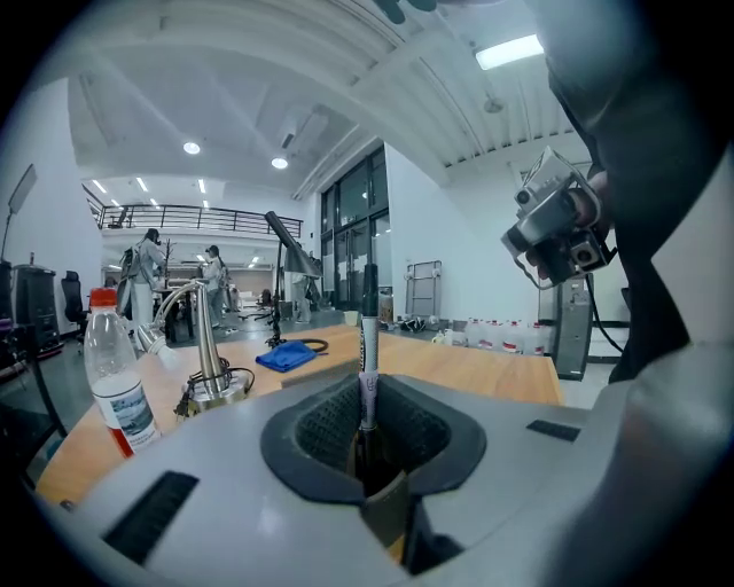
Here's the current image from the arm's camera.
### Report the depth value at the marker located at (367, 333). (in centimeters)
Maybe 10.1 cm.

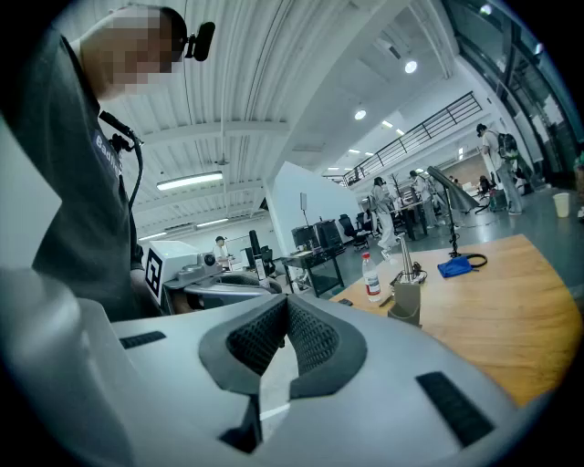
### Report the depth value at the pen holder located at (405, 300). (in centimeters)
Maybe 31.8 cm.

